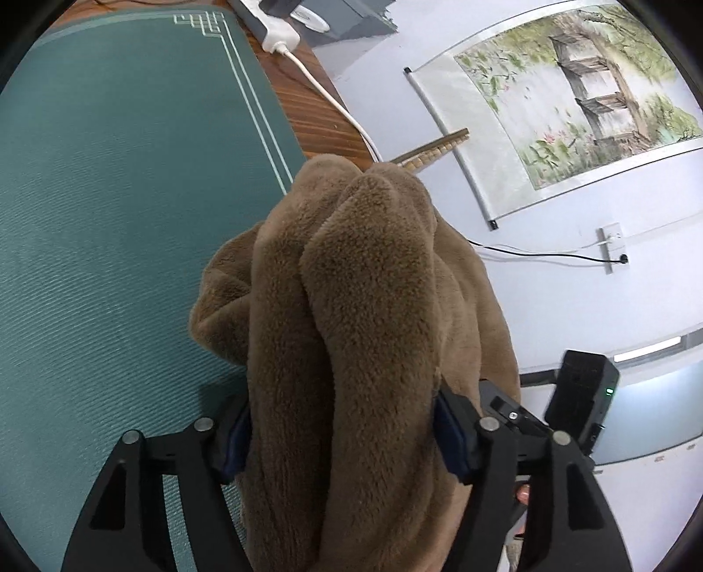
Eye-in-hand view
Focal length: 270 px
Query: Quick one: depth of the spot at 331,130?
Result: 26.3 centimetres
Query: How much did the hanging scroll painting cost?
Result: I can't tell from the photo.
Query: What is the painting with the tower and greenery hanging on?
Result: The white wall.
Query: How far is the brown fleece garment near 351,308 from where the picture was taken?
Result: 8.0 centimetres
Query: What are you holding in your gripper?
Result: A fuzzy brown cloth item.
